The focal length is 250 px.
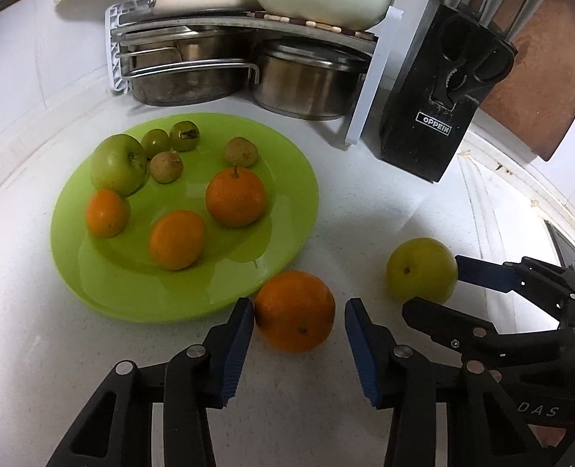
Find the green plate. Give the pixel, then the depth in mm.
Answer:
(297, 174), 203 mm

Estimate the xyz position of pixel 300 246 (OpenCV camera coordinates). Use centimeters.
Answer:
(0.8, 0.8, 15.7)

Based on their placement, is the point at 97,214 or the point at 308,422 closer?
the point at 308,422

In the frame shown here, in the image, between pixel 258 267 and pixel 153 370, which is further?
pixel 258 267

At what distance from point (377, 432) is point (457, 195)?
28.2cm

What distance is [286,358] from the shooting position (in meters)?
0.130

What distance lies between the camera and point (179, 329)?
0.429 feet

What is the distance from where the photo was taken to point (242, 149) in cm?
19.9

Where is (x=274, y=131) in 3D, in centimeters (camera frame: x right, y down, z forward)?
(-1.3, -10.0, 23.5)

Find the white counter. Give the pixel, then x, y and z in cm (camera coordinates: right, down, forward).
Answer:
(293, 421), at (0.2, 10.0, 10.8)

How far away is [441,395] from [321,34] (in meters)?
0.269

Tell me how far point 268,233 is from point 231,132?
132 millimetres

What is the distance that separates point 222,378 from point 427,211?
0.243 meters

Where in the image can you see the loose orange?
[293, 310]

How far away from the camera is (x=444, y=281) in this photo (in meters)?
0.129

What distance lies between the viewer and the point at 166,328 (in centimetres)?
12.9

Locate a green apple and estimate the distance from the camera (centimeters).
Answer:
(118,164), 14.9 centimeters

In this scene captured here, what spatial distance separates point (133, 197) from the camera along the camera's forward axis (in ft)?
0.586

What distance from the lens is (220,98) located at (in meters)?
0.320

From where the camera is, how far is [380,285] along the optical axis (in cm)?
17.0

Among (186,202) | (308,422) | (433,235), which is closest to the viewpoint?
(308,422)
